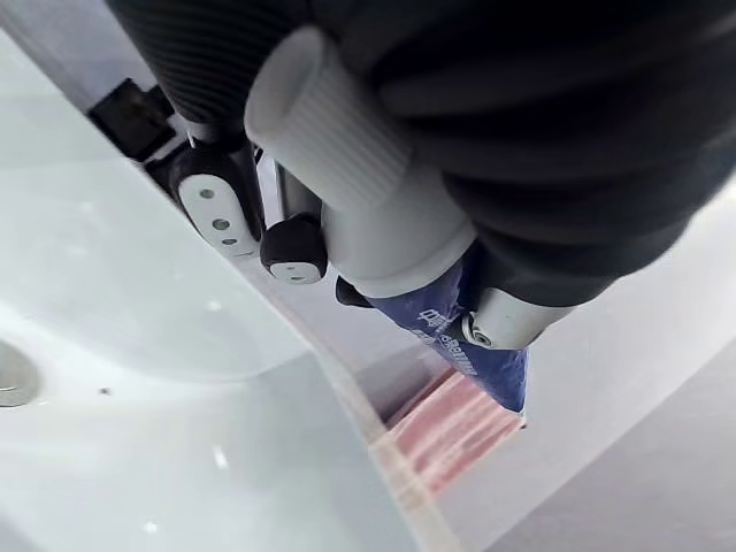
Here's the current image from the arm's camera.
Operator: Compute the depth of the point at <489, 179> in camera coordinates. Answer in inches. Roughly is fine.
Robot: 2 in
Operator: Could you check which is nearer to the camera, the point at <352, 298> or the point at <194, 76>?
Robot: the point at <194, 76>
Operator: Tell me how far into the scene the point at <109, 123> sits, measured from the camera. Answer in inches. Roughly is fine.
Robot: 10 in
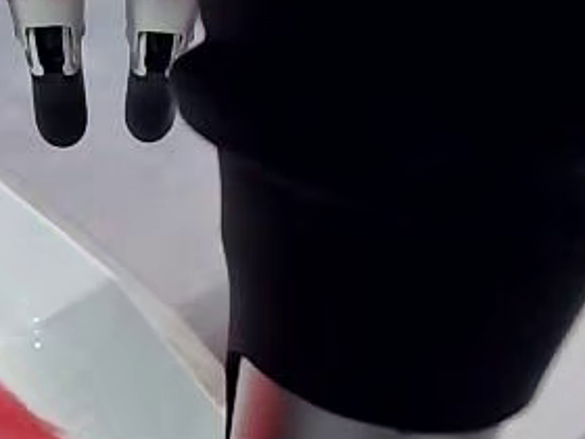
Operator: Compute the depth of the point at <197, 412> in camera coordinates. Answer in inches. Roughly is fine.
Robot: 15 in
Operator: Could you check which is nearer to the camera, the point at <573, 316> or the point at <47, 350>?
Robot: the point at <573, 316>
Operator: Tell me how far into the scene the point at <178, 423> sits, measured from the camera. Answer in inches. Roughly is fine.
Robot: 15 in
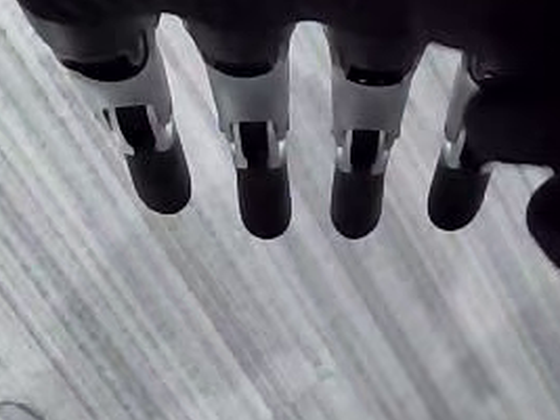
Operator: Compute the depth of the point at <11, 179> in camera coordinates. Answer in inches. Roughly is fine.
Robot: 25 in
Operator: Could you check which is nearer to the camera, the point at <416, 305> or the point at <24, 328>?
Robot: the point at <24, 328>
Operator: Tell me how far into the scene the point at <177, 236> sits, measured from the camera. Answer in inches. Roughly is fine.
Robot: 27 in
